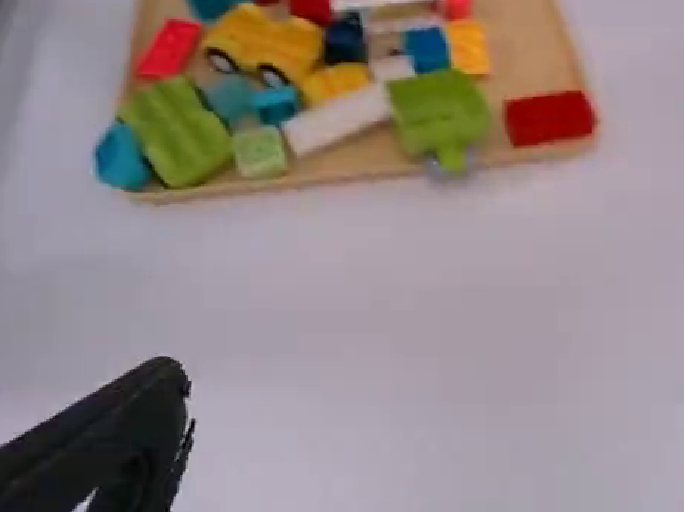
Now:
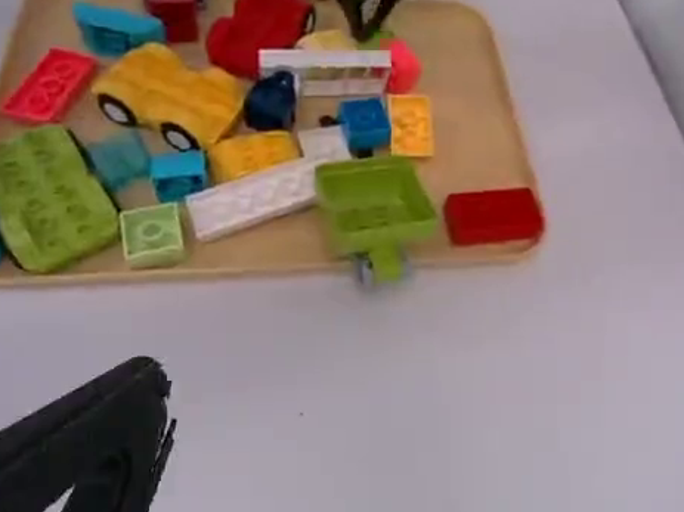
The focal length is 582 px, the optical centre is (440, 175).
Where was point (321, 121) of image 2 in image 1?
[390, 53]
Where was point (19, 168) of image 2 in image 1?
[155, 110]
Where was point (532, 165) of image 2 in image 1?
[585, 73]
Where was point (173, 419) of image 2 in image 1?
[291, 292]
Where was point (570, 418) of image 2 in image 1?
[630, 283]
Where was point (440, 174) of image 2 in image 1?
[499, 87]
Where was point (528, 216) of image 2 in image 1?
[582, 115]
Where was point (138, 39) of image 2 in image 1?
[232, 2]
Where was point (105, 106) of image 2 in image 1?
[213, 59]
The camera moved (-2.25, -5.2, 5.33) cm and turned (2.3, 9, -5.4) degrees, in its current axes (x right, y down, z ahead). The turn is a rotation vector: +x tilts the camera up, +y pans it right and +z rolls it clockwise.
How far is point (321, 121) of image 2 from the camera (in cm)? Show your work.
Match in image 1: (390, 53)
Lens distortion: small
Corrected for the turn = (390, 53) rotated by (-2.3, -9, 5.4) degrees = (308, 66)
Shift in y = 66 − 121 = -55 px
Pixels from centre = 66 − 175 = -109 px
Depth = (focal length × move down − pixels from centre × move ahead) / shift = (582 × (-5.2) − (-109) × 5.33) / (-55) = (-3026.4 − (-580.97)) / (-55) = -2445.43 / (-55) = 44.5 cm
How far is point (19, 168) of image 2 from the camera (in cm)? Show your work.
Match in image 1: (155, 110)
Lens distortion: small
Corrected for the turn = (155, 110) rotated by (-2.3, -9, 5.4) degrees = (40, 95)
Shift in y = 95 − 168 = -73 px
Pixels from centre = 95 − 175 = -80 px
Depth = (focal length × move down − pixels from centre × move ahead) / shift = (582 × (-5.2) − (-80) × 5.33) / (-73) = (-3026.4 − (-426.4)) / (-73) = -2600 / (-73) = 35.6 cm
